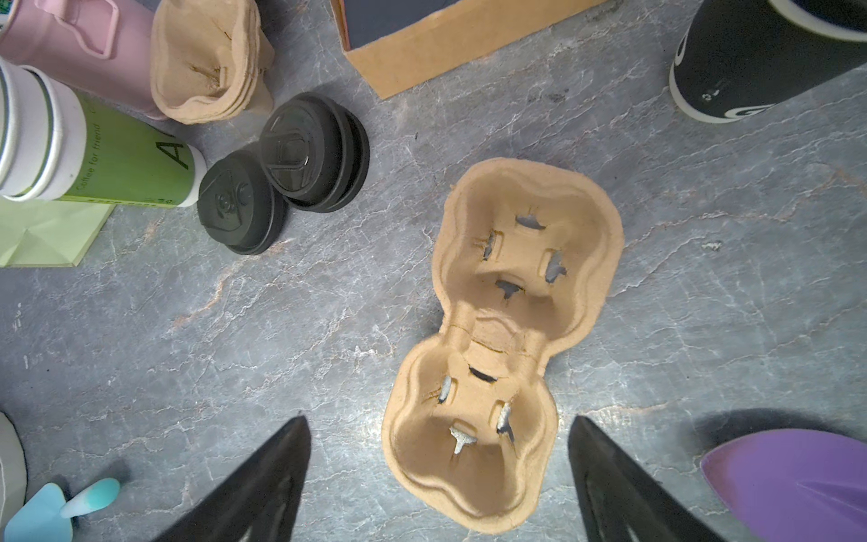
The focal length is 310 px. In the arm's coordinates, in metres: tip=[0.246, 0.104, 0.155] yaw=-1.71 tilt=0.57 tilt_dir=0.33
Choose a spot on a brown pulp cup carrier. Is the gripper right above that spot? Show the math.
Brown pulp cup carrier: pixel (506, 337)
Going straight down, the gripper lands at: (480, 353)
Error right in the image ≈ 0.017 m
Error up in the image ≈ 0.009 m
Image right, in the arm's axes = (cos(yaw), sin(yaw)) = (cos(-1.71), sin(-1.71)) = (-0.139, -0.990)
Image up, in the arm's axes = (-sin(yaw), cos(yaw)) = (0.990, -0.139)
Move = error right * image right + error up * image up = 0.017 * (-0.139, -0.990) + 0.009 * (0.990, -0.139) = (0.007, -0.018) m
Goal = tip + move = (0.246, 0.104) + (0.007, -0.018) = (0.253, 0.086) m
Distance to move = sqrt(0.007^2 + (-0.018)^2) = 0.019 m
Lined up (within 0.02 m)? 0.019 < 0.02, so yes
